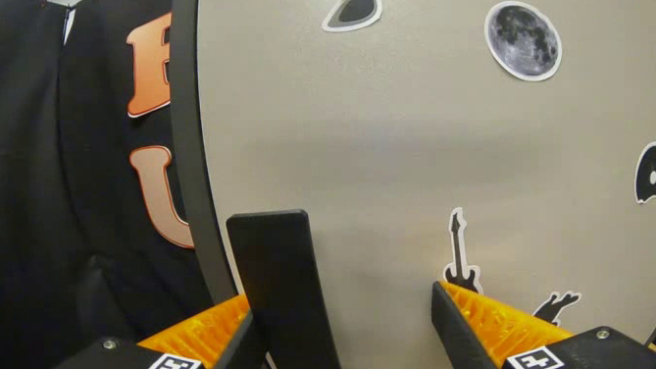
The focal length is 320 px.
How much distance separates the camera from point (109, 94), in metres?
0.694
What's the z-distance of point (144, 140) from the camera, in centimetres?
68.8
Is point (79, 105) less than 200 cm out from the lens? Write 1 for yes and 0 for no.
1
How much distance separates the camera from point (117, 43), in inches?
26.6
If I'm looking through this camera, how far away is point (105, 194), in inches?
28.8
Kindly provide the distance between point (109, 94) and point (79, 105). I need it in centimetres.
14.3
